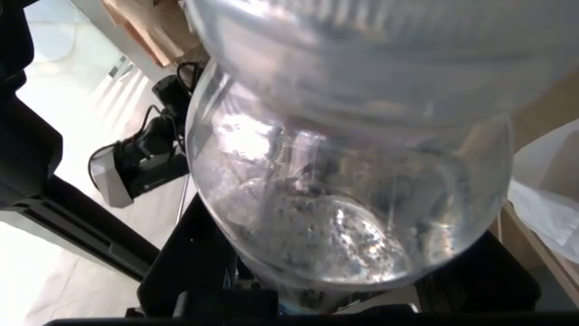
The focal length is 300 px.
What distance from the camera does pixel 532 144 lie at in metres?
0.483

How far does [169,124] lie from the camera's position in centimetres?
57.7

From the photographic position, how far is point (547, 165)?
0.485 metres

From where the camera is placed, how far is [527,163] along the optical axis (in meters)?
0.484

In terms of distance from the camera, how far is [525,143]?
1.791ft
